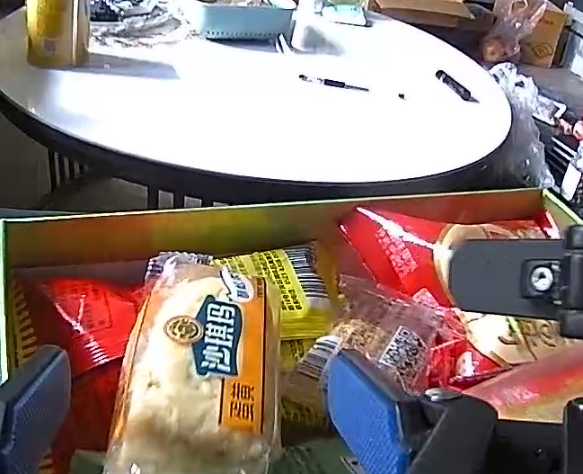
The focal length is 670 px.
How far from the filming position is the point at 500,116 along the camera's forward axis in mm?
868

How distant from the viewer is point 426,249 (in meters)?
0.268

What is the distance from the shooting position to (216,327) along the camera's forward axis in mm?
190

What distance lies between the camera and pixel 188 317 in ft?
0.630

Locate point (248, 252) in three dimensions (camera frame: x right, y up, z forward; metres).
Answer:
(-0.018, -0.006, 0.282)

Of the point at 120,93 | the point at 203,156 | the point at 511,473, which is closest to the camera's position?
the point at 511,473

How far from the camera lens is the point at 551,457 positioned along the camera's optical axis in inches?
3.64

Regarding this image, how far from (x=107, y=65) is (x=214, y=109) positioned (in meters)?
0.170

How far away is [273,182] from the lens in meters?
0.629

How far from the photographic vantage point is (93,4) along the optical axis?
87.1cm

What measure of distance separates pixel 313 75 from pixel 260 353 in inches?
28.51

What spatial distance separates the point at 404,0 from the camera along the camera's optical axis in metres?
2.069

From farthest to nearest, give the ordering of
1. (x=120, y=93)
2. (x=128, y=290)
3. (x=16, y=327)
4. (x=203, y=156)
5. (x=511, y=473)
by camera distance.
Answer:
(x=120, y=93)
(x=203, y=156)
(x=128, y=290)
(x=16, y=327)
(x=511, y=473)

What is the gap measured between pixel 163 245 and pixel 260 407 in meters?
0.112

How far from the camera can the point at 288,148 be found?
683 millimetres

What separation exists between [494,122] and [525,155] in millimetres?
63

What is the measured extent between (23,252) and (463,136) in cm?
64.2

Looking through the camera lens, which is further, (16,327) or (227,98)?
(227,98)

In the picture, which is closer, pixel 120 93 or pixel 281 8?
pixel 120 93

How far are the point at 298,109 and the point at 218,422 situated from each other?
632 mm

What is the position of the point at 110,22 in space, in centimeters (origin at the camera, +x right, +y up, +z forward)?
(-24.3, 29.5, 86.7)

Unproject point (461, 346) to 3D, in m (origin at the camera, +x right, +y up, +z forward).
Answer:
(0.059, -0.038, 0.227)

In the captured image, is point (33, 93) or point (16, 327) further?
point (33, 93)
